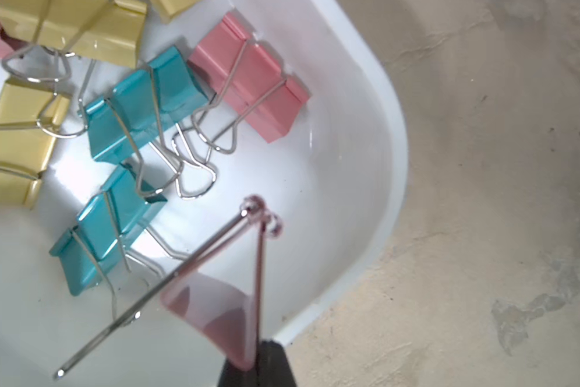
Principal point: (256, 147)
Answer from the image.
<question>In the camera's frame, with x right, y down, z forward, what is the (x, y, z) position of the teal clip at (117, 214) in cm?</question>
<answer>-6.2, 3.0, 17.7</answer>
